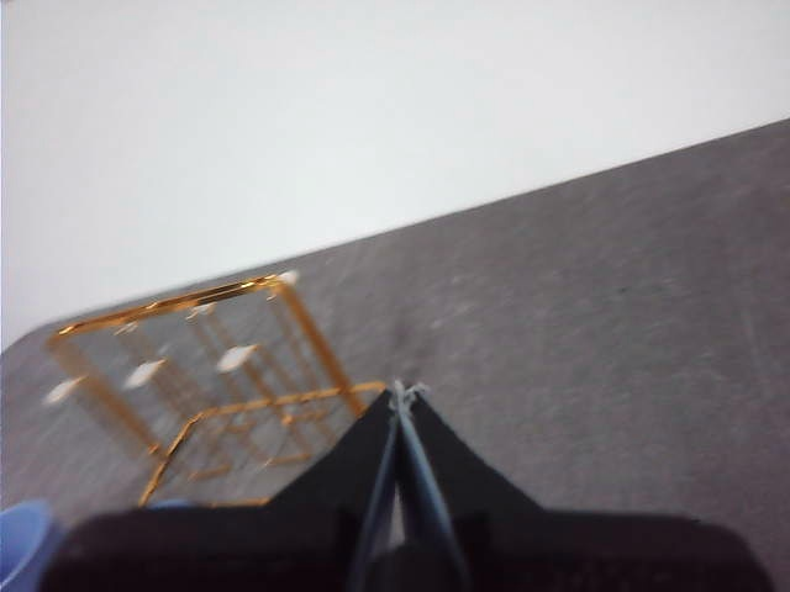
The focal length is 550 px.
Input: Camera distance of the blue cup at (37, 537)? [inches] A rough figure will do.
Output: 14 in.
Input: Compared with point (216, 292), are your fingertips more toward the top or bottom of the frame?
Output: Bottom.
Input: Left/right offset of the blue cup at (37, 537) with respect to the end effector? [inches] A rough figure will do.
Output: 9 in to the left.
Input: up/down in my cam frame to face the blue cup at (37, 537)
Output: Down.
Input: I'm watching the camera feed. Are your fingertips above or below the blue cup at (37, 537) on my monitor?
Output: Above.
